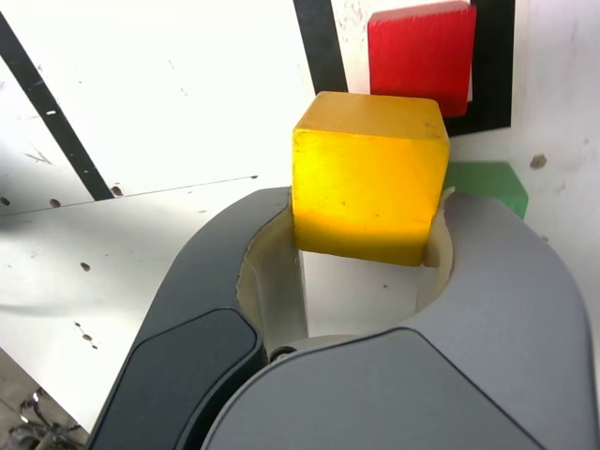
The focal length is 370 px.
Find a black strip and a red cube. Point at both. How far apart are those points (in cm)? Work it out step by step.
Black strip: at (330, 77), depth ~ 19.6 cm
Red cube: at (419, 44), depth ~ 14.3 cm
Gap across the image ~ 3.1 cm
Depth gap = 19.6 - 14.3 = 5.3 cm
Straight-line distance = sqrt(gap across the image**2 + depth gap**2) = sqrt(3.1**2 + 5.3**2) = 6.1 cm
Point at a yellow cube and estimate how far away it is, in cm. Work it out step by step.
Location: (371, 203)
Opposite edges: (293, 172), (442, 184)
Size in the image = sqrt((442 - 293)**2 + (184 - 172)**2) = 149 px
Real size ~ 3.9 cm
Distance from the camera = focal length * real size / size in the image = 370 * 3.9 / 149 = 9.7 cm
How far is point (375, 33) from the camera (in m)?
0.144
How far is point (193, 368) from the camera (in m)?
0.065
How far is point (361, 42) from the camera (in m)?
0.183
